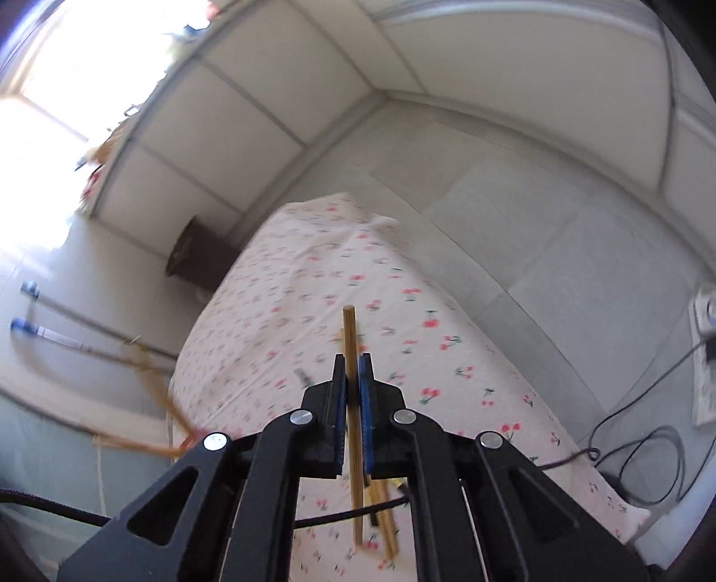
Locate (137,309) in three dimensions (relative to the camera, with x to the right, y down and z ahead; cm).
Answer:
(-79.8, 5.1, 78.9)

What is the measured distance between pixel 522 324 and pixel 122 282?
1.250 metres

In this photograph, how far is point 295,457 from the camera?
0.217 feet

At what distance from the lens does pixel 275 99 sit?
84.9 cm

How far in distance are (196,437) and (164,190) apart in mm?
1092

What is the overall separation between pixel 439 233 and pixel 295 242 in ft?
1.127

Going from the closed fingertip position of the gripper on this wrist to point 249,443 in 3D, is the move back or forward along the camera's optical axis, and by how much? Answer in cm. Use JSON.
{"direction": "back", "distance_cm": 5.6}

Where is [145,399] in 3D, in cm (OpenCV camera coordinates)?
(-61.5, 30.6, 59.9)

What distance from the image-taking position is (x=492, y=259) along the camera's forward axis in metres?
0.491

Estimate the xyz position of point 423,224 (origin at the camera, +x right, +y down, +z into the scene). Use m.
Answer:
(0.167, -0.168, 0.629)

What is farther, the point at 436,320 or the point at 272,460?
the point at 436,320

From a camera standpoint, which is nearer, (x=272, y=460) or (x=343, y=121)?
(x=272, y=460)

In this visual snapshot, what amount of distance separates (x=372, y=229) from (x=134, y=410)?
0.784 meters

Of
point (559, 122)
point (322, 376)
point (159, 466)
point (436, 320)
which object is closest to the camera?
point (436, 320)

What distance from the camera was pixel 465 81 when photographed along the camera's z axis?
1.611 ft

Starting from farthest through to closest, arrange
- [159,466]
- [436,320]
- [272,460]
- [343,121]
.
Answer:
[343,121], [159,466], [436,320], [272,460]

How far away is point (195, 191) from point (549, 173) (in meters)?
1.231

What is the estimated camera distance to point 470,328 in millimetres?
225

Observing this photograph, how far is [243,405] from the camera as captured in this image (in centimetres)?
35.1

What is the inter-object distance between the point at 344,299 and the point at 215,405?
0.297m

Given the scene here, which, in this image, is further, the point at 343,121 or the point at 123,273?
the point at 343,121

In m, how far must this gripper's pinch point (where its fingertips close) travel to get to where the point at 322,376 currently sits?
0.169

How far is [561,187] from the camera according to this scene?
1.418 ft

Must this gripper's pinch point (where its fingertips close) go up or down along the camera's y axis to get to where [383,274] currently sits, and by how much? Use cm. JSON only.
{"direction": "up", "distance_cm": 5.9}

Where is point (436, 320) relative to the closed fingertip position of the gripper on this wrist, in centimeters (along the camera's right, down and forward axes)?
(7.2, -1.4, 10.5)

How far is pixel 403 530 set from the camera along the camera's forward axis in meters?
0.166

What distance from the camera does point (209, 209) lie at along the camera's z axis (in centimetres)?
105.0
